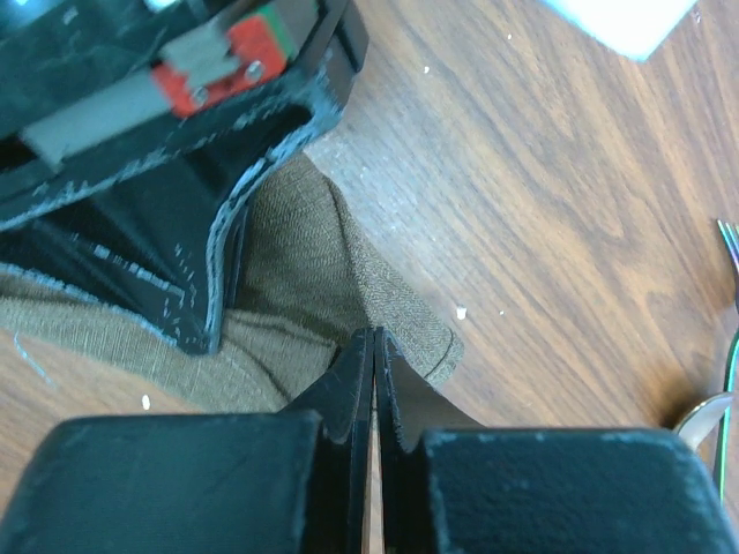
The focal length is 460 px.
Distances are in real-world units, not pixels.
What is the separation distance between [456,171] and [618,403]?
16.5 cm

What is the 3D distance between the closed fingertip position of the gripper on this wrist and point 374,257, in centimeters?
5.0

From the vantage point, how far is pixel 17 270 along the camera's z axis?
0.379 ft

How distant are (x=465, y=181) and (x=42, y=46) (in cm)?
15.7

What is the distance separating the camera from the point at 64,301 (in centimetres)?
16.0

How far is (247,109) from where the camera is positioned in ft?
0.241

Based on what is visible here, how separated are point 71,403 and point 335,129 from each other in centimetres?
15.0

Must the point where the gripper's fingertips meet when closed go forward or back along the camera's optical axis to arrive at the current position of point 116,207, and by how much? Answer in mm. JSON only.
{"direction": "back", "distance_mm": 33}

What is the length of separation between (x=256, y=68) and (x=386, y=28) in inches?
4.94

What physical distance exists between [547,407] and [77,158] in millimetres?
233

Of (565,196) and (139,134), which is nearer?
(139,134)

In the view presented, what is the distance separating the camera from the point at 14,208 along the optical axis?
9.7 cm

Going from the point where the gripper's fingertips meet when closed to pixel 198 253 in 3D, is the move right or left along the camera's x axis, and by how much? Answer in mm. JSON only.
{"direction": "left", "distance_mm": 49}

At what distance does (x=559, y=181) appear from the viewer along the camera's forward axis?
8.07 inches

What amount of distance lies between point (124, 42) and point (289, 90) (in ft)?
0.076

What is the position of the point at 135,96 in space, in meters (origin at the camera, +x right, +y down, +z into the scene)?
(-0.037, -0.029, 0.069)

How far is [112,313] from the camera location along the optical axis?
165mm

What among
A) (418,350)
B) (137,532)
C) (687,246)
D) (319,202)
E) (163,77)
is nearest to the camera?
(137,532)

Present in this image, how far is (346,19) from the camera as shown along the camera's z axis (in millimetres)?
96

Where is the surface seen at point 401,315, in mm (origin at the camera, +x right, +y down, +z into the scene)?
(10, 14, 198)

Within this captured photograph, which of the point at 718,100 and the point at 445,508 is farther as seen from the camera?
the point at 718,100

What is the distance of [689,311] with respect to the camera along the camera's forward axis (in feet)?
0.811

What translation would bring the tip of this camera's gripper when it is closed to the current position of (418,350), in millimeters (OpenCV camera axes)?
(19, 12, 56)

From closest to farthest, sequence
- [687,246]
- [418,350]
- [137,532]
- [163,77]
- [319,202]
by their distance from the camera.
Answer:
[137,532] < [163,77] < [319,202] < [418,350] < [687,246]

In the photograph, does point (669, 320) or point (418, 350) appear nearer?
point (418, 350)

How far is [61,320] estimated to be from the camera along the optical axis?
0.531 feet

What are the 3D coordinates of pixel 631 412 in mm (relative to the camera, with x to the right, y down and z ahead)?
(144, 73, 257)
